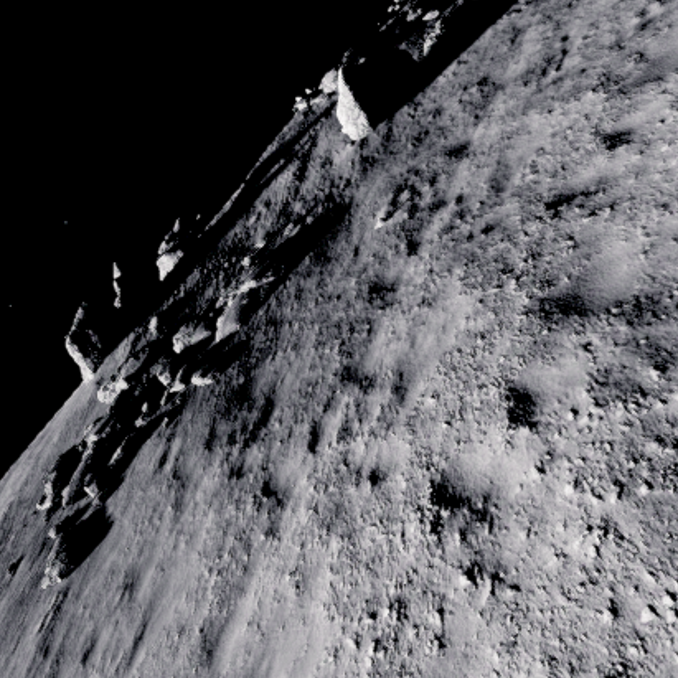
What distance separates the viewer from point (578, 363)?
4321mm

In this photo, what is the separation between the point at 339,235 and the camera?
1391 cm

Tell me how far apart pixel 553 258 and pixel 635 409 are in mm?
2653

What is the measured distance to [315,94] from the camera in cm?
2642

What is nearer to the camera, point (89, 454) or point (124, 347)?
point (89, 454)

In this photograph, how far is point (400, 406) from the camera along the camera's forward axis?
6.45 m

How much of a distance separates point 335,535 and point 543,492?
278cm

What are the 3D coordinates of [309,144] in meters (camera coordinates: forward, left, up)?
(21.20, 1.07, 7.68)

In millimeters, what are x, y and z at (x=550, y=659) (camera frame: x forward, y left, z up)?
(2941, -1236, -1863)

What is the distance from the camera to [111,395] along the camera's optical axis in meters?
19.2

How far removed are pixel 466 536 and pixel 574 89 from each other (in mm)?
7860

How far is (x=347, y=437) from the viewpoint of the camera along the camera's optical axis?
7.15m

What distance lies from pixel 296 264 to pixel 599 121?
895 centimetres

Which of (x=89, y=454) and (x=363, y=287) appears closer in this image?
(x=363, y=287)

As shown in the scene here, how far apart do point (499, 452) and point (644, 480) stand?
1.38 m

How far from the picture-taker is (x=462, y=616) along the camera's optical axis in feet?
12.0

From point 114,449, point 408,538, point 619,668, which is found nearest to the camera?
point 619,668

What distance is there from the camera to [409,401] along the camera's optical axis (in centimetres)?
632

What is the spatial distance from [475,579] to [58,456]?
18.3 metres

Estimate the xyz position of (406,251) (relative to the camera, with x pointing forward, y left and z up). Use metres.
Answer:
(10.09, -1.34, 1.67)

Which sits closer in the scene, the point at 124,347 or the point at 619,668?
the point at 619,668

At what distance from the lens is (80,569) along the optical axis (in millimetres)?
12351

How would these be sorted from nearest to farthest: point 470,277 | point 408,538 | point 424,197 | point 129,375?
point 408,538 → point 470,277 → point 424,197 → point 129,375
